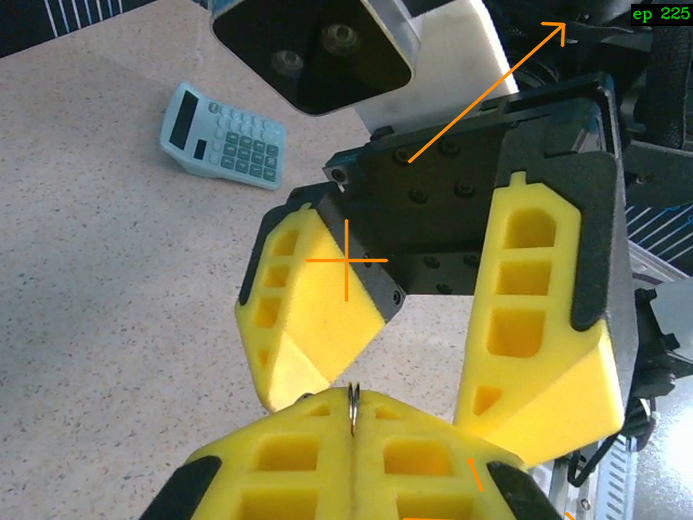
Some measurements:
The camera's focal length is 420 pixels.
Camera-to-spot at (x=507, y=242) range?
Around 9.4 cm.
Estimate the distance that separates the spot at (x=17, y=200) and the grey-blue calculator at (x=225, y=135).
Around 22.7 cm.
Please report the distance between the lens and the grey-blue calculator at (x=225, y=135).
Around 51.8 cm.
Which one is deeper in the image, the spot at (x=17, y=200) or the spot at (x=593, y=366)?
The spot at (x=17, y=200).
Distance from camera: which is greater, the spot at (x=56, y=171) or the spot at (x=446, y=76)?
The spot at (x=56, y=171).
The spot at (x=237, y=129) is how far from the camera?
Around 53.2 cm.
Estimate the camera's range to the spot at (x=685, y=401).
Around 53.7 cm.
